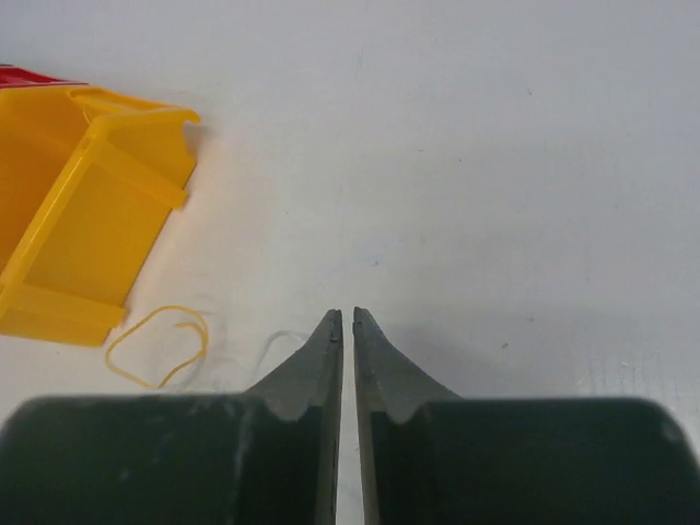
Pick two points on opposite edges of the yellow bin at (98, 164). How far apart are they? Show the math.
Real size ~ 19.0 cm
Opposite edges: (99, 89), (99, 345)
Size in the image = 345 - 89 = 256 px
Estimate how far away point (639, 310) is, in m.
0.18
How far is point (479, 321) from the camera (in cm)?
20.5
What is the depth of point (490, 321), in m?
0.20
